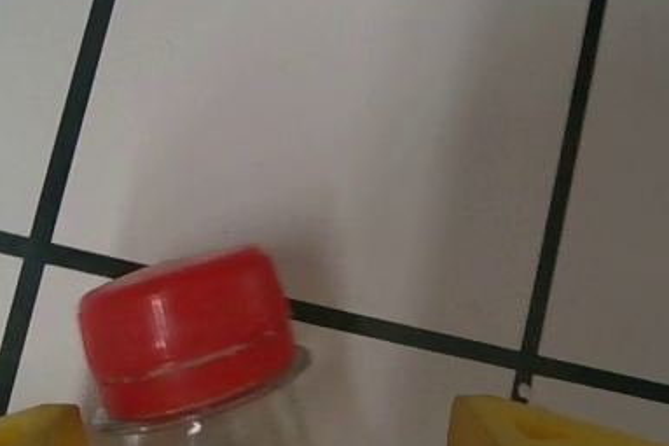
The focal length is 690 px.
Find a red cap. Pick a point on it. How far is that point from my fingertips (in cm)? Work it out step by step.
Where the fingertips would meet: pixel (264, 435), depth ≈ 9.3 cm
Red cap: pixel (182, 334), depth ≈ 10.2 cm
Forward = object depth − fingertip depth = 10.2 − 9.3 = 0.9 cm
Right of the fingertips ≈ -1.2 cm
Down from the fingertips ≈ -1.2 cm
Total distance = √(forward² + right² + down²) = √(0.9² + (-1.2)² + (-1.2)²) = 1.9 cm
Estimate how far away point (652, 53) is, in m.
0.15
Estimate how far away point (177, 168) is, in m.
0.13
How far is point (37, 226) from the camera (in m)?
0.13
